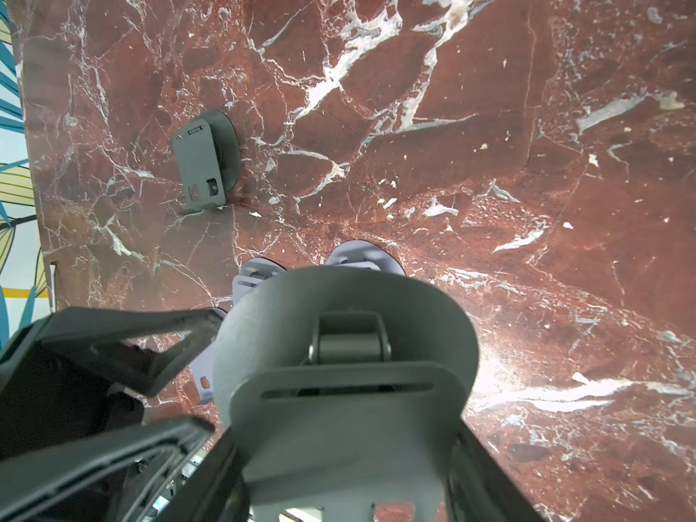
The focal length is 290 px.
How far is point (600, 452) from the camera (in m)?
0.208
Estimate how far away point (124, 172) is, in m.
0.384
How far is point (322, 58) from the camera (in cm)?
25.3
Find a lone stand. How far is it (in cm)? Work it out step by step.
Location: (202, 162)
Opposite edges: (178, 166), (240, 155)
Size in pixels = sqrt((240 - 178)^2 + (166 - 155)^2) = 63 px
True size: about 7.0 cm
Distance from the camera = focal length * true size / size in pixels = 290 * 7.0 / 63 = 32.2 cm
